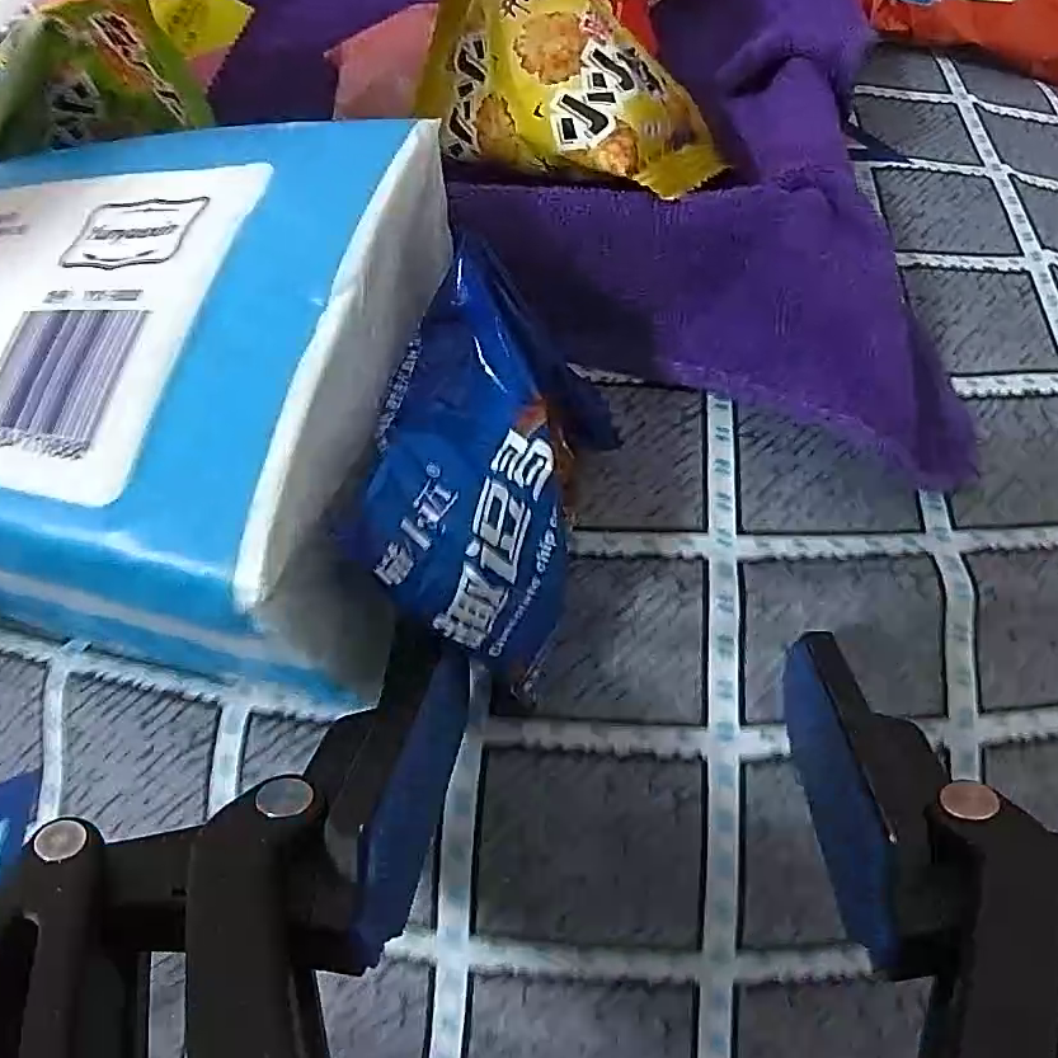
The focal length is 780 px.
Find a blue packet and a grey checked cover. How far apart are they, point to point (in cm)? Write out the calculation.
Blue packet: pixel (459, 522), depth ≈ 10.3 cm
Grey checked cover: pixel (628, 1020), depth ≈ 9.8 cm
Gap across the image ≈ 8.2 cm
Depth gap = 10.3 - 9.8 = 0.5 cm
Straight-line distance = √(gap across the image² + depth gap²) = √(8.2² + 0.5²) = 8.2 cm
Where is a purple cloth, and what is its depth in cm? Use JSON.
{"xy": [762, 286], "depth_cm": 14.1}
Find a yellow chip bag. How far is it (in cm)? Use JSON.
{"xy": [536, 80], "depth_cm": 14.9}
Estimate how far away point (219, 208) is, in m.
0.108
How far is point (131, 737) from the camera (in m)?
0.117
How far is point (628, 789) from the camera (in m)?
0.119
